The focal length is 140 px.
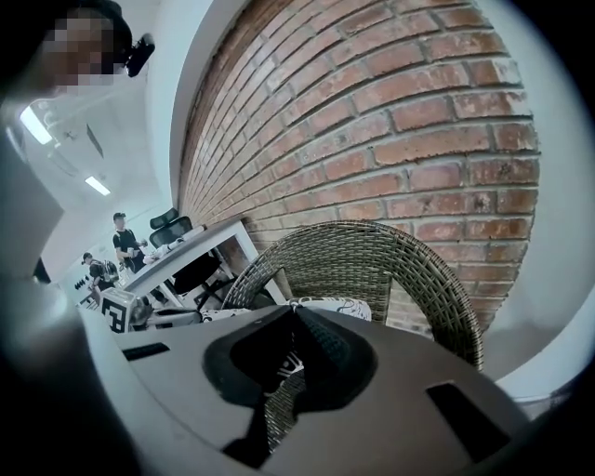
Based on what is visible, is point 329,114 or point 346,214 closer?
point 329,114

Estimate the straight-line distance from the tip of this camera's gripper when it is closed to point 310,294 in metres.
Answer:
0.30

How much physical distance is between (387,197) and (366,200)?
48 mm

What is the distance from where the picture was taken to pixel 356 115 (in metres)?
0.22

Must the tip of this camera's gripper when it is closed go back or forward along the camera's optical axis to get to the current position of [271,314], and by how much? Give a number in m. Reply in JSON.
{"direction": "back", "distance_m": 0.019}

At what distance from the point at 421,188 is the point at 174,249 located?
109.5 cm

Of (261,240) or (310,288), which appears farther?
(261,240)

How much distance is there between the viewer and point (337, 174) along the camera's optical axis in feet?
1.05

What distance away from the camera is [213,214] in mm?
1064

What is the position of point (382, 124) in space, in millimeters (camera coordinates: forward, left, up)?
(204, -166, 218)

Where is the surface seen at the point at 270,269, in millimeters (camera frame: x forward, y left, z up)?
(401, 78, -96)

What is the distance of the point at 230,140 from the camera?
1.616 ft

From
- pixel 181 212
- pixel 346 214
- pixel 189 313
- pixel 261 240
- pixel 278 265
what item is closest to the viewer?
pixel 189 313

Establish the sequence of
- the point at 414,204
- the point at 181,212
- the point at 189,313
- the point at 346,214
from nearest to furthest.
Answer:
the point at 189,313 → the point at 414,204 → the point at 346,214 → the point at 181,212

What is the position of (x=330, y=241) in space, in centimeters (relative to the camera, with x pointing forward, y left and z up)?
(32.1, -7.8, -1.2)

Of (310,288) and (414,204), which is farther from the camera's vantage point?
(310,288)

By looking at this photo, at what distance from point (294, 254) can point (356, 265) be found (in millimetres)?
165

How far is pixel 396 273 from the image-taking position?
210 mm

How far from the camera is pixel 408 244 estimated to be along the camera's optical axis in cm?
18.6

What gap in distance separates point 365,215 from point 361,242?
9.8 cm

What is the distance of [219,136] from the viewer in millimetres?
518

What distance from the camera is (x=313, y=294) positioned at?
0.38m

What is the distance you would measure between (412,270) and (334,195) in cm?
25.1

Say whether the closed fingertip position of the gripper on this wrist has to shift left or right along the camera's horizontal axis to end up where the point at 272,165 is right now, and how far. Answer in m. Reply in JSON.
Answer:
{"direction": "left", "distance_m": 0.071}

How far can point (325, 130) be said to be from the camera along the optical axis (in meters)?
0.28

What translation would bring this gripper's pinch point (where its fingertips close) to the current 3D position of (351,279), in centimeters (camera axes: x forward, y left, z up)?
(19.1, -13.1, -4.4)

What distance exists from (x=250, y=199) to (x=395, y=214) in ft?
1.82
